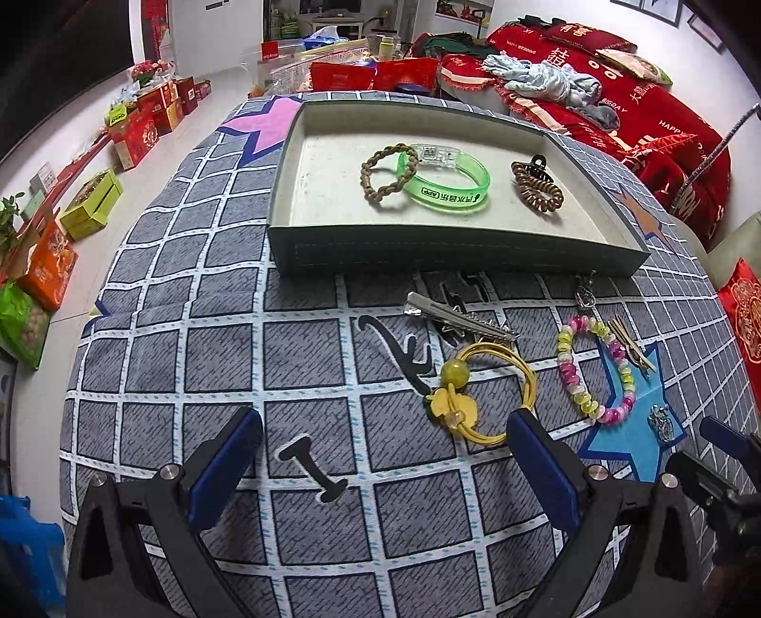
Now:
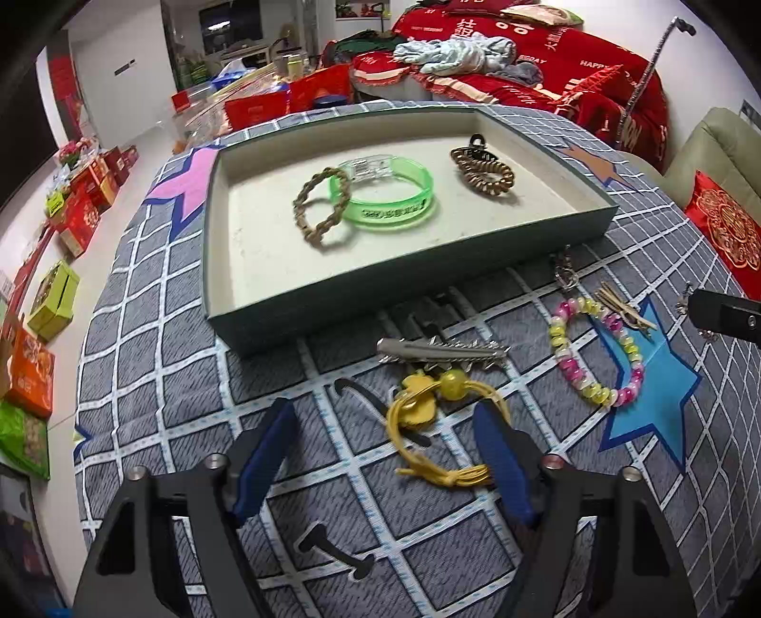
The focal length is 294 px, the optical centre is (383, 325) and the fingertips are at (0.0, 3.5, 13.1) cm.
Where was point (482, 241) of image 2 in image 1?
[521, 239]
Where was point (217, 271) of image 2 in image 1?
[284, 198]
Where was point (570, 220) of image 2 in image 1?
[601, 249]
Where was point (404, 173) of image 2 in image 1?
[466, 169]
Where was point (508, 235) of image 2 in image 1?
[542, 242]
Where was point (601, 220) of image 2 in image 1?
[631, 262]
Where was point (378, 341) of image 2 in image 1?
[408, 293]
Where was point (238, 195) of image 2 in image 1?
[312, 145]
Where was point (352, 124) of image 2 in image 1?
[430, 114]
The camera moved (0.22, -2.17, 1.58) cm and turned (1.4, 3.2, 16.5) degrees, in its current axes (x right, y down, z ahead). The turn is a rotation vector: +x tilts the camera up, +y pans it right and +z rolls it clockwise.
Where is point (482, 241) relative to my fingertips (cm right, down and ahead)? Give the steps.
Match in image 1: (521, 239)
Lens distortion: too large to triangulate
Estimated depth ≈ 13.7 cm
Right of the camera ≈ 5.0 cm
Down from the camera ≈ -4.2 cm
From the fingertips = (right, down, depth) − fingertips = (5.0, -4.2, 13.7) − (0.0, 3.5, 13.1) = (5.0, -7.7, 0.6) cm
If I closed now, would that point be between the fingertips? no
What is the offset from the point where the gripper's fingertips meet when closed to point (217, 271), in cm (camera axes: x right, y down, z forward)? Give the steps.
Match in image 1: (284, 198)
Lens distortion: too large to triangulate
Estimated depth ≈ 14.1 cm
Right of the camera ≈ -9.1 cm
Down from the camera ≈ -3.0 cm
From the fingertips = (right, down, depth) − fingertips = (-9.1, -3.0, 14.1) − (0.0, 3.5, 13.1) = (-9.1, -6.5, 1.0) cm
If I closed now, would that point be between the fingertips? no
